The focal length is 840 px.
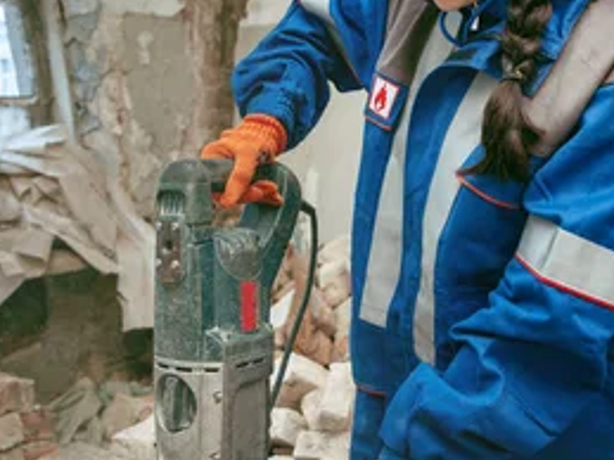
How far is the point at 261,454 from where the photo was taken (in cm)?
150

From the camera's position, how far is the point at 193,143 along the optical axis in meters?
4.10

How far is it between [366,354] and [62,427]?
2.15m

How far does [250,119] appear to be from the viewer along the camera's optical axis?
1646 mm

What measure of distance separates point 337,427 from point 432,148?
5.09ft

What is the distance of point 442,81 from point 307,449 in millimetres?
1557

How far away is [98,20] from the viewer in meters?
3.66

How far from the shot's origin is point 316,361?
133 inches

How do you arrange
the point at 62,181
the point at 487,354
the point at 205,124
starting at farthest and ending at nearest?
the point at 205,124 > the point at 62,181 > the point at 487,354

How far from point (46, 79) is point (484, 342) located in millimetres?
3177

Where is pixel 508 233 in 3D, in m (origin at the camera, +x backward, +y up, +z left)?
(-1.25, -0.01, -0.31)

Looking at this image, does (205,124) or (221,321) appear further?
(205,124)

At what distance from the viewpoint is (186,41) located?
405 centimetres

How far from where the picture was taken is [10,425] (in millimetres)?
2777

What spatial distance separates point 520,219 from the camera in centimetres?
125

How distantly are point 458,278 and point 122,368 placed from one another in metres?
2.70

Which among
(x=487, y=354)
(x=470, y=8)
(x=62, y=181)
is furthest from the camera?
(x=62, y=181)

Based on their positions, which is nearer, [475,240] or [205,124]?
[475,240]

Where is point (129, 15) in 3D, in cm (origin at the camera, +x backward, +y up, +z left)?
(-377, 96, 79)

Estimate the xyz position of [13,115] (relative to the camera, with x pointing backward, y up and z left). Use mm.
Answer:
(-3730, 503, 1257)

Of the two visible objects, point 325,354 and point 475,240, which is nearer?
point 475,240

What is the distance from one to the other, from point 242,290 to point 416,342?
1.00 feet

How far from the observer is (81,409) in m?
3.43
